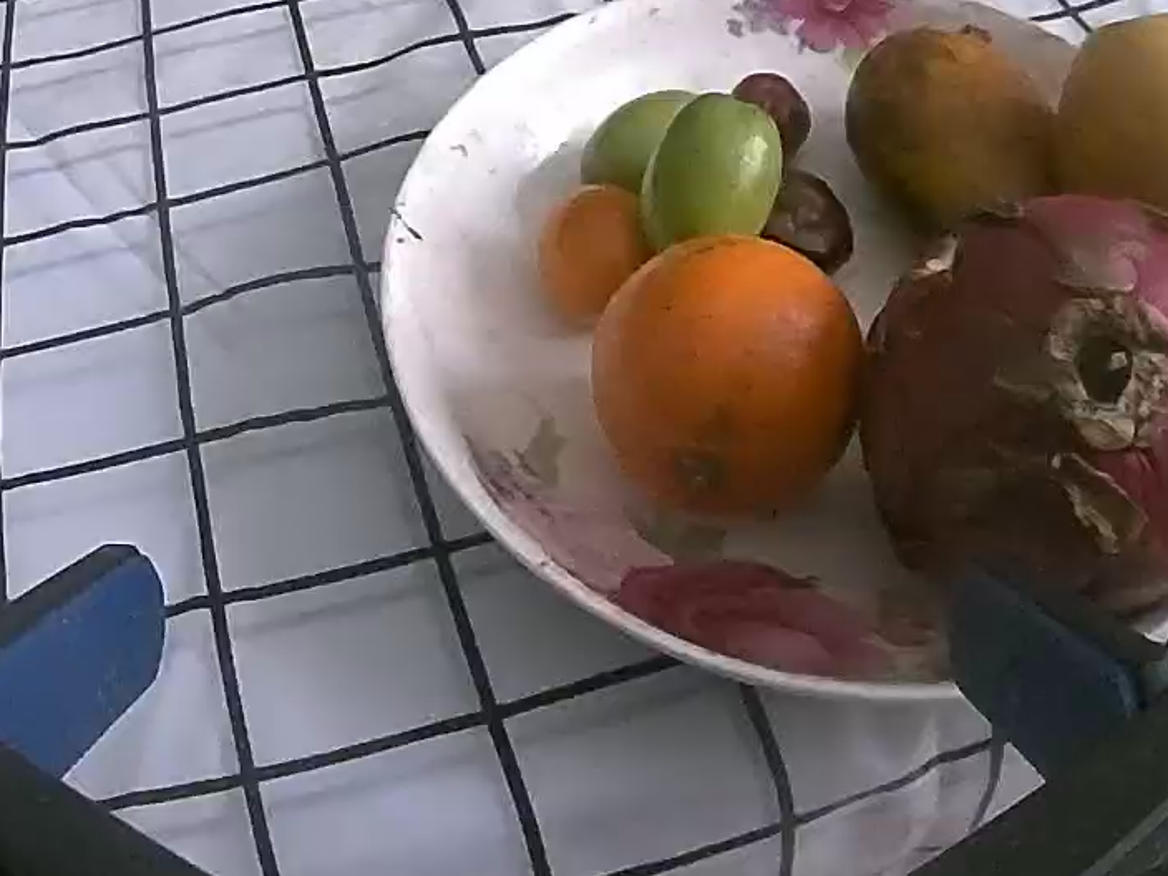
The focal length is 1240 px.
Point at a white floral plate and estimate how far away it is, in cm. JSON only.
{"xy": [802, 598], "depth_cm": 22.6}
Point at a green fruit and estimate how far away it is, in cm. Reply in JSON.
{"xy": [710, 180], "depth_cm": 24.8}
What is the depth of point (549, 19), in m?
0.363
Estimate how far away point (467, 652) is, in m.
0.228
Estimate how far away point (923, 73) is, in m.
0.276
